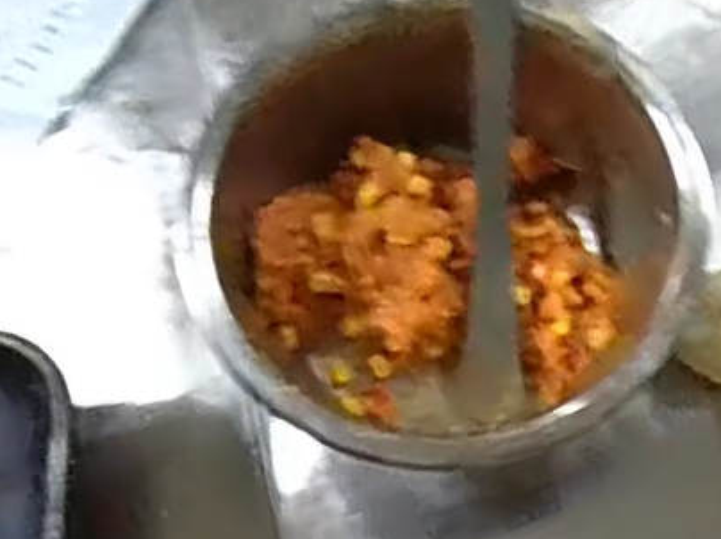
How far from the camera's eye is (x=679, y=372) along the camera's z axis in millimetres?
513

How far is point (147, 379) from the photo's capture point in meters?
0.57

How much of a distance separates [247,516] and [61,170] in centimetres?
20.0

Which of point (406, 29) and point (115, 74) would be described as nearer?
point (406, 29)

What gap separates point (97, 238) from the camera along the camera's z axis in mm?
583

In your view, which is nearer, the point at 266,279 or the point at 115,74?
the point at 266,279

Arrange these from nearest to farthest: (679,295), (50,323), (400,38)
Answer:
1. (679,295)
2. (400,38)
3. (50,323)

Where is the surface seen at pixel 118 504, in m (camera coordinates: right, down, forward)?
(-0.111, 0.109, 0.540)

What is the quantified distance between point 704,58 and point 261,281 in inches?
10.10

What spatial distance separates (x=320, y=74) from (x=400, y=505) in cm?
19.0

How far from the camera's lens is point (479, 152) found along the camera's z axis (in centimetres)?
51.1

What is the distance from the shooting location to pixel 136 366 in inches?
22.45

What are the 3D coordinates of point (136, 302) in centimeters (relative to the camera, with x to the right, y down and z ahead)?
(-11.0, 1.7, 57.8)

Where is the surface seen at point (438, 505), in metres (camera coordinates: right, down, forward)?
(0.034, 0.104, 0.503)

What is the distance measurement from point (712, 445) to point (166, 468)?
25.0cm

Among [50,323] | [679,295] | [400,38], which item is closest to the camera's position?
[679,295]

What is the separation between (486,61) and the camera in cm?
50.2

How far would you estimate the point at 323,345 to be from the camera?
0.53 meters

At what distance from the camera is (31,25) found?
0.61 m

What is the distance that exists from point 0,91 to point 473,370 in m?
0.28

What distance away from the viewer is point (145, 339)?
0.57 metres

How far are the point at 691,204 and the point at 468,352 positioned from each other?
12.4cm

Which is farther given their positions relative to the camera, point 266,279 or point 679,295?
point 266,279
